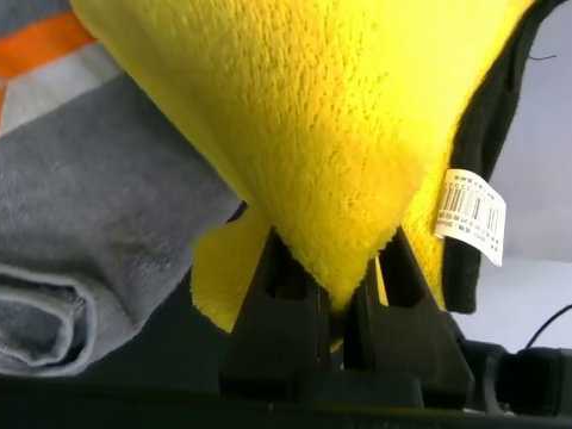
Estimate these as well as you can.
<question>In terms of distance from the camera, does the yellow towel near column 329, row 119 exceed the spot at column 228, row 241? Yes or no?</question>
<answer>no</answer>
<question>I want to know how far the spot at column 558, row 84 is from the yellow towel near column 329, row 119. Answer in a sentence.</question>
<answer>The distance is about 48.8 cm.</answer>
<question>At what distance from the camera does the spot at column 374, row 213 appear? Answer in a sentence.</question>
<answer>It's roughly 9.4 cm from the lens.</answer>
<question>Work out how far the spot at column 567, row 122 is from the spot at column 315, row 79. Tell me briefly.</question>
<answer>~51.9 cm</answer>
